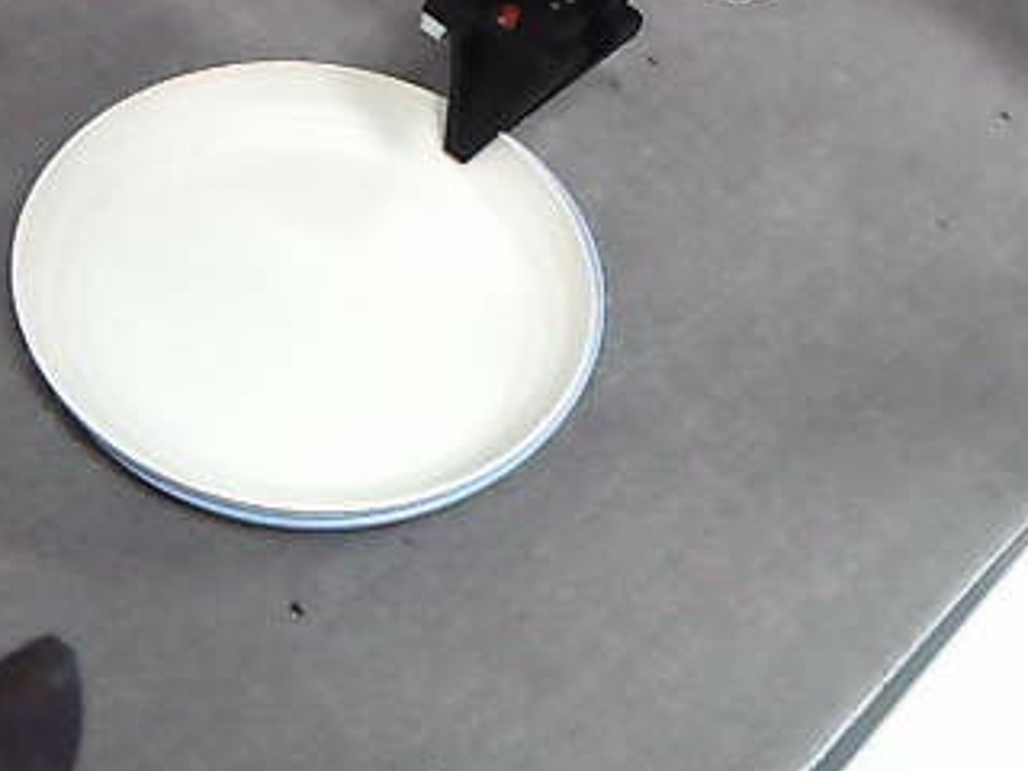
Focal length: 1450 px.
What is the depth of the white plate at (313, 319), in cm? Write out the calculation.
Real span ≈ 20.6 cm
Edges: (14, 295), (602, 295)
Span in the image = 602 - 14 = 588 px
Distance from the camera = focal length * real span / span in the image = 1450 * 20.6 / 588 = 50.8 cm
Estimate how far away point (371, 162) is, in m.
0.58
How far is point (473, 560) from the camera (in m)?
0.50
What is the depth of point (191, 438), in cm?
50.0
